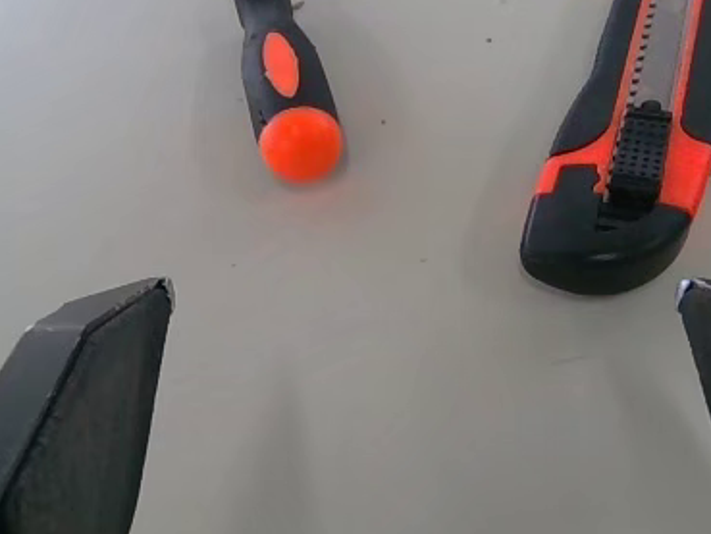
### Any idea how far pixel (72, 326) is from pixel (266, 236) in cm? Use a full sentence.
From pixel (72, 326) to pixel (266, 236) it is 11.1 cm.

### So is pixel (266, 236) further from the camera than 10 cm, would you say?
yes

### Is pixel (72, 326) more distant from the camera than 3.7 cm?
yes

### Of pixel (178, 122) and pixel (320, 500), which is a longer way from the camera? Use a full sentence.
Of pixel (178, 122) and pixel (320, 500), the more distant from the viewpoint is pixel (178, 122).

